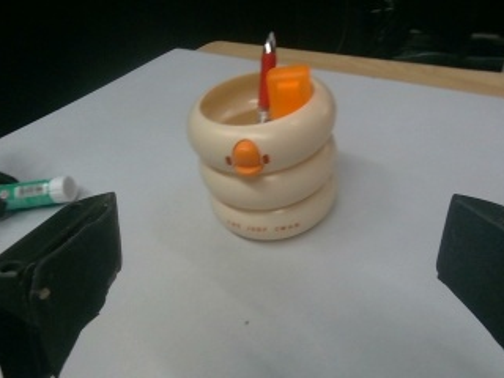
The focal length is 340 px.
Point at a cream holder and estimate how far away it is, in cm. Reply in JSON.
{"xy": [265, 161], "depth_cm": 20.1}
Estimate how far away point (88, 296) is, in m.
0.073
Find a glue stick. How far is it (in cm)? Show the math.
Pixel: (37, 192)
Endpoints: (27, 181), (30, 206)
Size in the image = √((30 − 27)² + (206 − 181)²) = 25 px
Actual size ≈ 2.5 cm
Depth = focal length × actual size / size in the image = 340 × 2.5 / 25 = 34.0 cm
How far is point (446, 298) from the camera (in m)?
0.204
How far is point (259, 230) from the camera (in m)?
0.244
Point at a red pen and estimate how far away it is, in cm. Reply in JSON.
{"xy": [268, 59], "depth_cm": 24.7}
